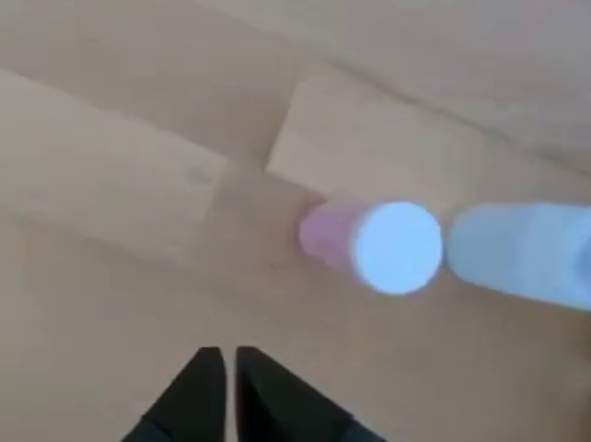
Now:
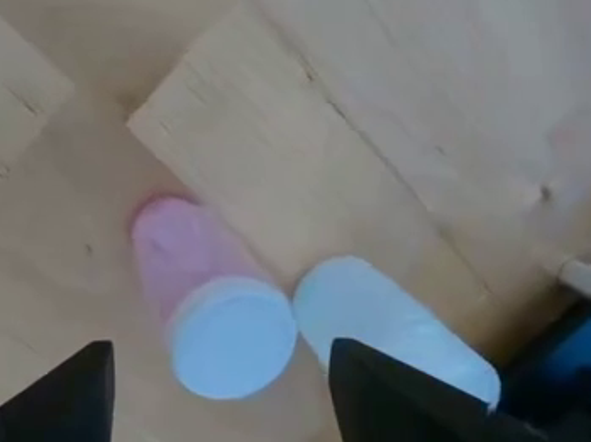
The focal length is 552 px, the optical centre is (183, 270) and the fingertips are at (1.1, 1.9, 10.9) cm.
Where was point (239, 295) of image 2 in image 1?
[387, 208]
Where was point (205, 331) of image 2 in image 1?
[374, 241]
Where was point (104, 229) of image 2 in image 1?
[278, 246]
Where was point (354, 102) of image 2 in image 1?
[422, 91]
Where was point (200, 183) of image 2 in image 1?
[332, 187]
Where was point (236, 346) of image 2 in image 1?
[400, 247]
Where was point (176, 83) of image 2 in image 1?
[289, 129]
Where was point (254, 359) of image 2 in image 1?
[418, 255]
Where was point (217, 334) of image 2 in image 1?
[383, 241]
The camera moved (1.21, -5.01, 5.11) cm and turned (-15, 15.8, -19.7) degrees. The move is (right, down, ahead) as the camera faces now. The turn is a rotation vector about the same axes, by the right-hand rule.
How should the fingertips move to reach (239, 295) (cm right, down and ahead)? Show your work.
Same point in image 1: (387, 208)
Lens distortion: small
Corrected for the turn = (387, 208) rotated by (15, -15.8, 19.7) degrees = (267, 113)
Shift in y = 113 − 295 = -182 px
Pixels from centre = 113 − 270 = -157 px
Depth = (focal length × move down − pixels from centre × move ahead) ÷ shift = (552 × (-5.01) − (-157) × 5.11) ÷ (-182) = (-2765.52 − (-802.27)) ÷ (-182) = -1963.25 ÷ (-182) = 10.8 cm
Right of the camera = (x − centre x) × depth ÷ focal length = (239 − 183) × 10.8 ÷ 552 = 1.1 cm
Down from the camera = (y − centre y) × depth ÷ focal length = (295 − 270) × 10.8 ÷ 552 = 0.5 cm
From the fingertips = (right, down, depth) − fingertips = (1.1, 0.5, 10.8) − (1.1, 1.9, 10.9) = (0.0, -1.4, -0.1) cm
Between the fingers? maybe
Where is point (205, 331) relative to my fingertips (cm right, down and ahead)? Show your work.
Same point in image 1: (374, 241)
Lens distortion: small
Corrected for the turn = (374, 241) rotated by (15, -15.8, 19.7) degrees = (244, 139)
Shift in y = 139 − 331 = -192 px
Pixels from centre = 139 − 270 = -131 px
Depth = (focal length × move down − pixels from centre × move ahead) ÷ shift = (552 × (-5.01) − (-131) × 5.11) ÷ (-192) = (-2765.52 − (-669.41)) ÷ (-192) = -2096.11 ÷ (-192) = 10.9 cm
Right of the camera = (x − centre x) × depth ÷ focal length = (205 − 183) × 10.9 ÷ 552 = 0.4 cm
Down from the camera = (y − centre y) × depth ÷ focal length = (331 − 270) × 10.9 ÷ 552 = 1.2 cm
From the fingertips = (right, down, depth) − fingertips = (0.4, 1.2, 10.9) − (1.1, 1.9, 10.9) = (-0.7, -0.7, 0.0) cm
Between the fingers? yes
